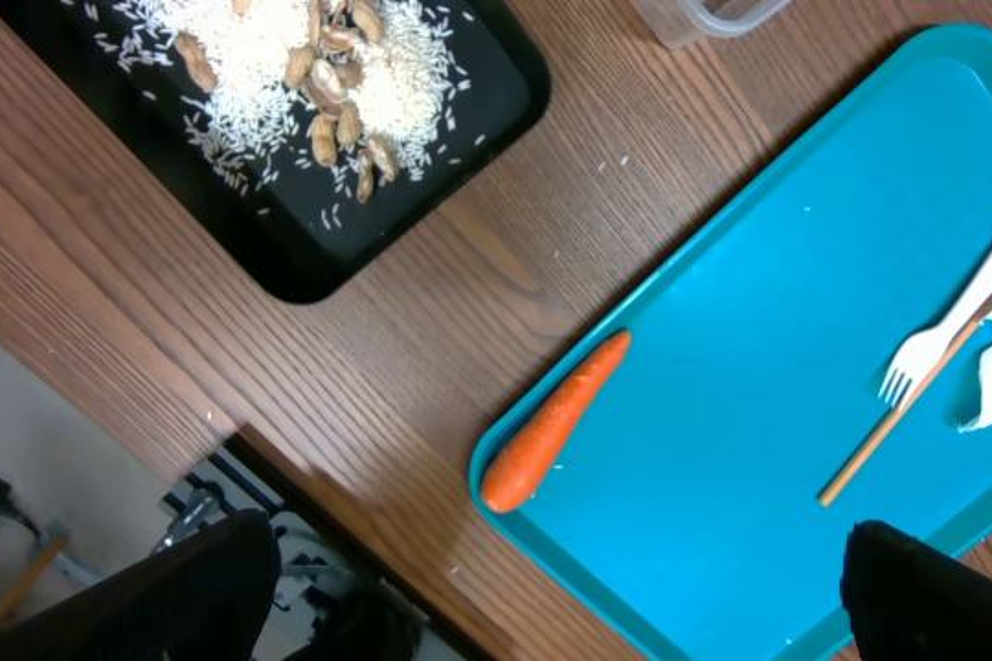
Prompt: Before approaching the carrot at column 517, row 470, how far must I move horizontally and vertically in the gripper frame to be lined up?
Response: left 2.7 cm and down 16.1 cm

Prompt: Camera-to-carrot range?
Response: 36.0 cm

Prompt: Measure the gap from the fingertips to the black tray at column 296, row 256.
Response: 30.0 cm

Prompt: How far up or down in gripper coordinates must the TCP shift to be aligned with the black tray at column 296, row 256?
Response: down 3.9 cm

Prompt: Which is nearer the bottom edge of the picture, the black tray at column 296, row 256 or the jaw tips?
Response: the jaw tips

